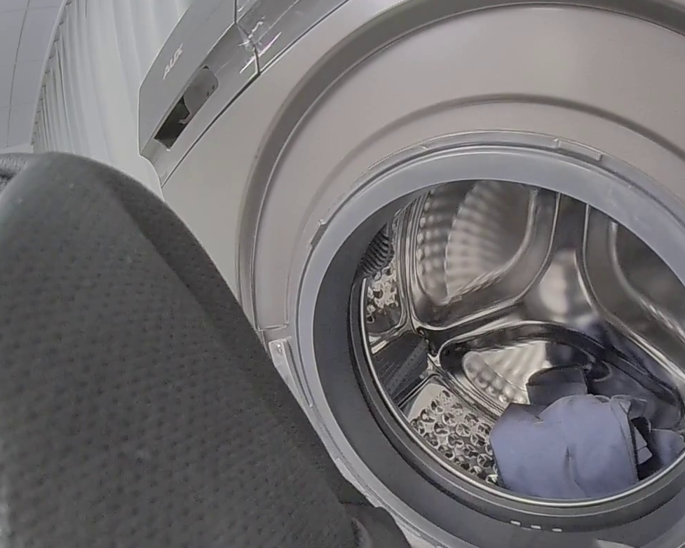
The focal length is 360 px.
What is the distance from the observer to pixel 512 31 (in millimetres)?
141

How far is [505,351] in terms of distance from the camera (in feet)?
1.674

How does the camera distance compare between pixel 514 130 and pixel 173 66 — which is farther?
pixel 173 66

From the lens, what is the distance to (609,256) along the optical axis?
35.1 cm

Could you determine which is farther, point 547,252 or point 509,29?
point 547,252

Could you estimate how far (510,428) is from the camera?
36.6cm

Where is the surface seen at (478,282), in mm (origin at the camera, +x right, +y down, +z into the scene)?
(190, 7, 492)

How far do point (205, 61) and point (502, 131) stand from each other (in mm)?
227

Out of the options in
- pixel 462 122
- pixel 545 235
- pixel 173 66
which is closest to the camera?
pixel 462 122

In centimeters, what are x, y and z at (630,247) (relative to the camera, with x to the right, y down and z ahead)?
(32.0, -4.7, 33.7)

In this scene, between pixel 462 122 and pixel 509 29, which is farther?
pixel 462 122

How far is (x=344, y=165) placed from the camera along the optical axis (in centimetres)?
22.9

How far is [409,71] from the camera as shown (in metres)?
0.181

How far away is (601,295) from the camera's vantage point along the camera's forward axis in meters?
0.370

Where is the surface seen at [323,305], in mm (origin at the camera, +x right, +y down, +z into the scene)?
(-15, 24, 282)

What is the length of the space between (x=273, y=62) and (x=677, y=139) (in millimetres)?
227

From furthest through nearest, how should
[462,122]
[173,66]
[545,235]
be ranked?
1. [545,235]
2. [173,66]
3. [462,122]

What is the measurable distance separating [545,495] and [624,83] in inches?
14.42

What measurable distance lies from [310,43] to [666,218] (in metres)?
0.207

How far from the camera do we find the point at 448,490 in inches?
12.27

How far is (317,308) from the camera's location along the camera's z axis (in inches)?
10.92

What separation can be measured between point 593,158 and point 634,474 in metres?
0.294

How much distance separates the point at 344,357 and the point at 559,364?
353 mm
